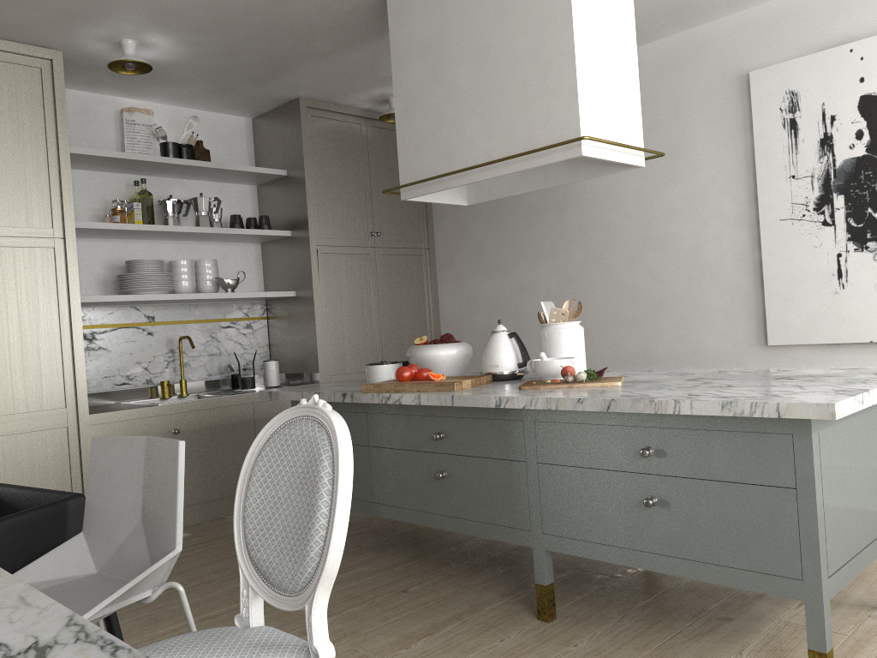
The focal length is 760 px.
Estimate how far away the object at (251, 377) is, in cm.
457.7
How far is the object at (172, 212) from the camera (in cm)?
436.0
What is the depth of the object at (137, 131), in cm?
429.1
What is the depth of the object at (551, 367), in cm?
277.4
